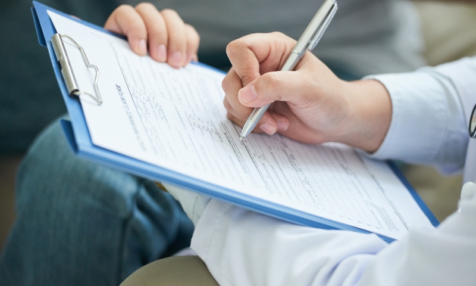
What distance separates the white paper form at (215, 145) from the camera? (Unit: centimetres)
42.6 cm

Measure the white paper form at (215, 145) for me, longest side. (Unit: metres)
0.310 m

